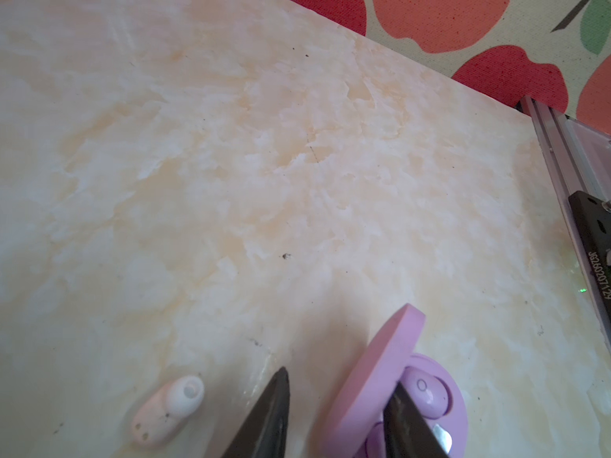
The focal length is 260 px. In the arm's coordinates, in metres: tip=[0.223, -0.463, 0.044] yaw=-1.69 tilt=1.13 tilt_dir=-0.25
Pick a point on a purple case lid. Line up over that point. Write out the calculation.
Purple case lid: pixel (367, 389)
Going straight down, the gripper lands at: (317, 393)
Gap right in the picture ≈ 0.006 m
Gap up in the picture ≈ -0.004 m
Picture right, in the arm's axes = (cos(yaw), sin(yaw)) = (cos(-1.69), sin(-1.69)) = (-0.119, -0.993)
Picture up, in the arm's axes = (-sin(yaw), cos(yaw)) = (0.993, -0.119)
Move = gap right × picture right + gap up × picture up = 0.006 × (-0.119, -0.993) + (-0.004) × (0.993, -0.119) = (-0.005, -0.005) m
Target = tip + move = (0.223, -0.463) + (-0.005, -0.005) = (0.218, -0.468) m
Length of the move = √((-0.005)² + (-0.005)²) = 0.007 m
Lined up before the move (within 0.02 m)? 0.007 < 0.02, so yes
